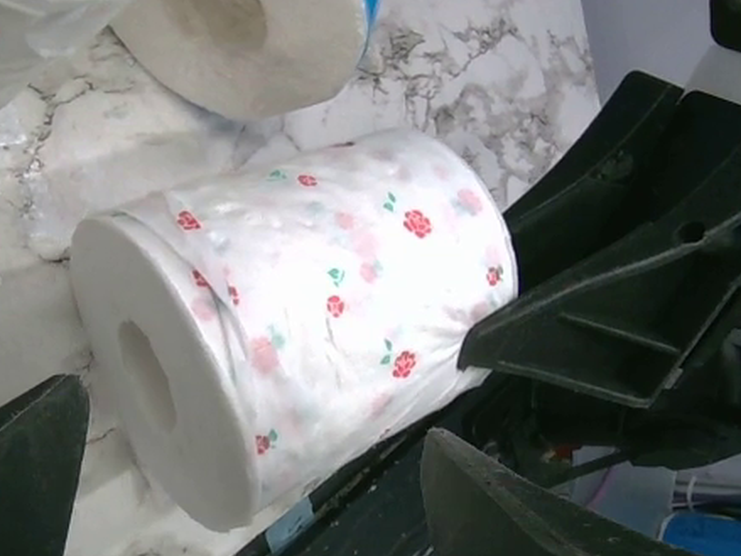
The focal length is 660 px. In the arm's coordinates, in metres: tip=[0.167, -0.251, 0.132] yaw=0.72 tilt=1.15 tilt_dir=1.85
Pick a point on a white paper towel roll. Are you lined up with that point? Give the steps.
White paper towel roll: at (281, 313)
Where the gripper would land if lowered straight down: (27, 440)
Offset right in the image ≈ 0.020 m
Offset up in the image ≈ 0.034 m
Image right, in the arm's axes = (cos(yaw), sin(yaw)) = (cos(0.72), sin(0.72)) = (0.752, 0.659)
Image up, in the arm's axes = (-sin(yaw), cos(yaw)) = (-0.659, 0.752)
Move = offset right · image right + offset up · image up = 0.020 · (0.752, 0.659) + 0.034 · (-0.659, 0.752) = (-0.007, 0.039) m
New position = tip + move = (0.167, -0.251) + (-0.007, 0.039) = (0.160, -0.212) m
Length of the move = √((-0.007)² + 0.039²) = 0.040 m
Lined up (within 0.02 m)? 0.040 ≥ 0.02, so no
